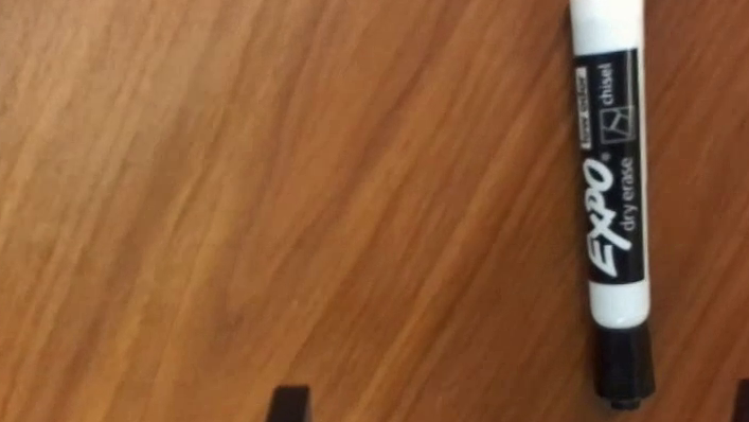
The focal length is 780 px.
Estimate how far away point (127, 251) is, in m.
0.222
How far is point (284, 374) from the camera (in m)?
0.238
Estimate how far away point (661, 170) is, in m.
0.227
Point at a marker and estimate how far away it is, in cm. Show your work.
Pixel: (611, 166)
Opposite edges: (580, 198), (646, 196)
Size in the image = sqrt((646 - 580)**2 + (198 - 196)**2) = 66 px
Actual size ~ 1.8 cm
Depth = focal length * actual size / size in the image = 780 * 1.8 / 66 = 21.3 cm
